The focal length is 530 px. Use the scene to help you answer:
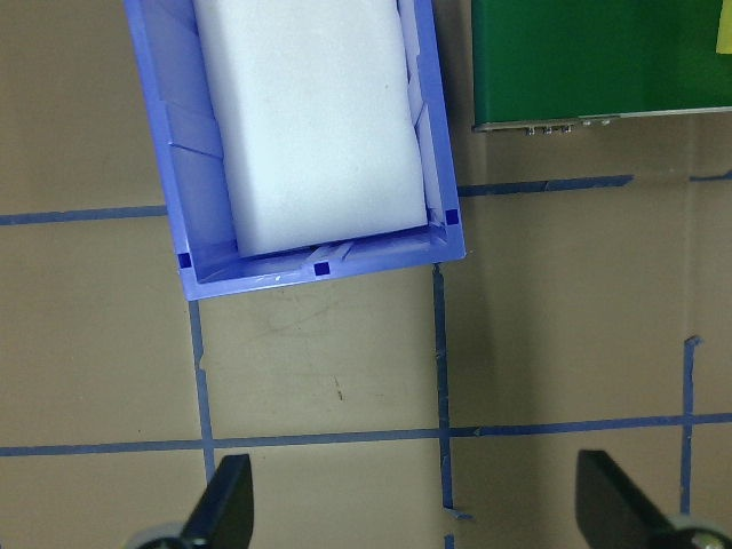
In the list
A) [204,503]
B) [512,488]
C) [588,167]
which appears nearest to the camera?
[204,503]

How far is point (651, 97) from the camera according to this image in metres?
0.414

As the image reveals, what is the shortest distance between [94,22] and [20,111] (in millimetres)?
112

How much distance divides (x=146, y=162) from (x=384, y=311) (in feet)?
0.880

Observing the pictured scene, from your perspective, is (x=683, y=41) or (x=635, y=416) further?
(x=635, y=416)

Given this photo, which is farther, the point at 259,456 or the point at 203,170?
the point at 259,456

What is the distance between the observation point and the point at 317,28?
1.483 ft

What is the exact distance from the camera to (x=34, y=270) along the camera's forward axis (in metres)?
0.522

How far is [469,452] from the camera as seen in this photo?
1.744 ft

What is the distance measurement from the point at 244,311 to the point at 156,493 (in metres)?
0.217

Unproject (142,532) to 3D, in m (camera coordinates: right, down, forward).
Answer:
(-0.239, 0.270, 0.554)

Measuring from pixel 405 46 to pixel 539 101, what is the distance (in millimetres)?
122

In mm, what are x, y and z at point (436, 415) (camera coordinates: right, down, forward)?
(66, 140, 527)

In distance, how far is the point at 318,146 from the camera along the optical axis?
464 mm

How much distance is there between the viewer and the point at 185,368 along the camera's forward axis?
0.530m

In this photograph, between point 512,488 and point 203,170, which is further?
point 512,488

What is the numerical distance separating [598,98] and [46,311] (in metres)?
0.544

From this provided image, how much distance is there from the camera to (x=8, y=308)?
0.528 meters

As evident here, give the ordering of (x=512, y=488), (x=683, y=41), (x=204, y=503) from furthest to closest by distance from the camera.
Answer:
1. (x=512, y=488)
2. (x=683, y=41)
3. (x=204, y=503)

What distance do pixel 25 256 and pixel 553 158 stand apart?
518 mm

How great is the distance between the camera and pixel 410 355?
1.705 ft

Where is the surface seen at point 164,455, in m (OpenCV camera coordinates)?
(-0.212, 0.186, 0.544)

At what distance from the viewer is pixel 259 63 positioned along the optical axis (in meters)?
0.456
